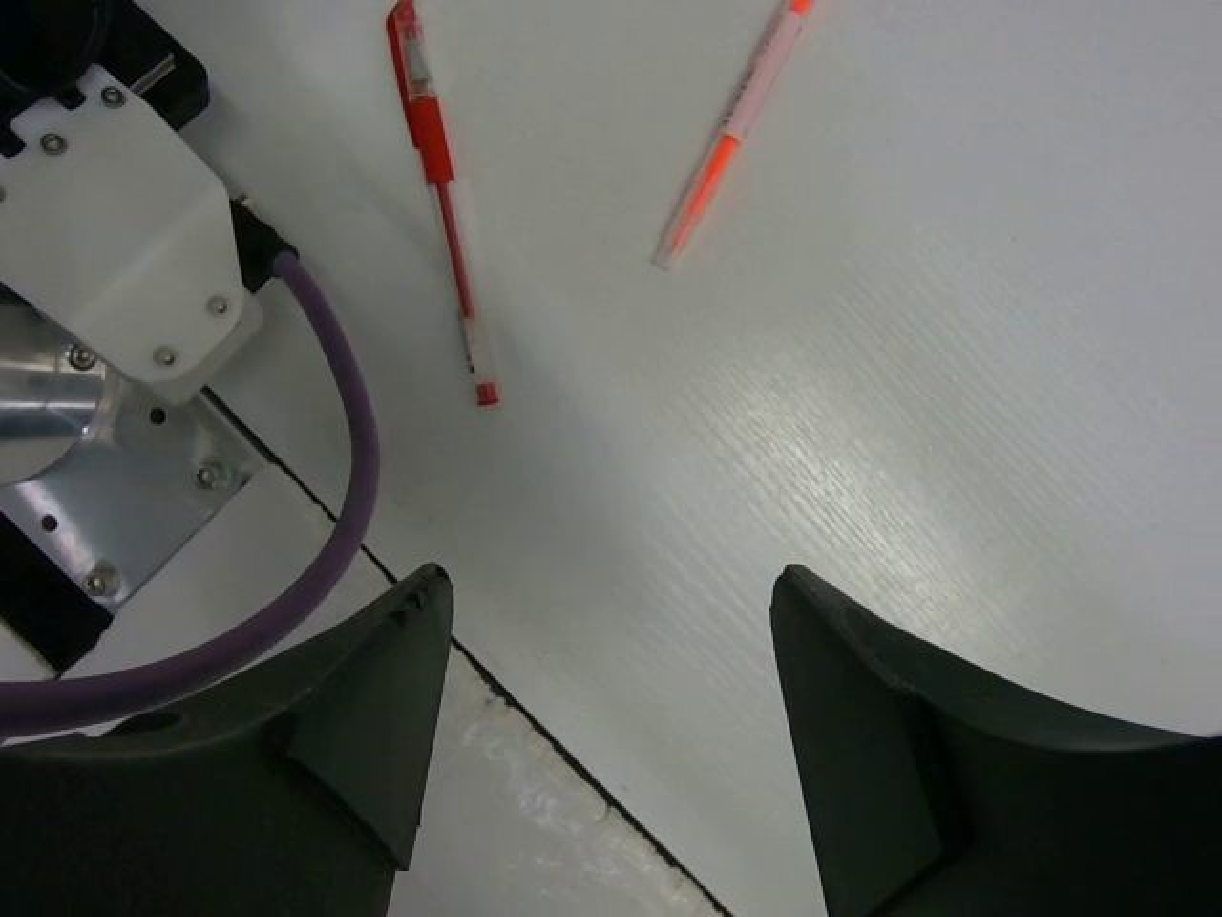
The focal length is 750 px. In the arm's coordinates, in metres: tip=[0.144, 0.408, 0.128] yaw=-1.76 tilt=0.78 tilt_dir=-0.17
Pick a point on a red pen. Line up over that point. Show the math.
Red pen: pixel (417, 90)
Going straight down, the gripper lands at: (619, 500)
Offset right in the picture ≈ -0.073 m
Offset up in the picture ≈ 0.151 m
Picture right, in the arm's axes = (cos(yaw), sin(yaw)) = (cos(-1.76), sin(-1.76)) = (-0.188, -0.982)
Picture up, in the arm's axes = (-sin(yaw), cos(yaw)) = (0.982, -0.188)
Move = offset right · picture right + offset up · picture up = -0.073 · (-0.188, -0.982) + 0.151 · (0.982, -0.188) = (0.162, 0.043) m
New position = tip + move = (0.144, 0.408) + (0.162, 0.043) = (0.306, 0.451) m
Distance to move = √(0.162² + 0.043²) = 0.168 m
Lined up before moving (within 0.02 m)? 0.168 ≥ 0.02, so no
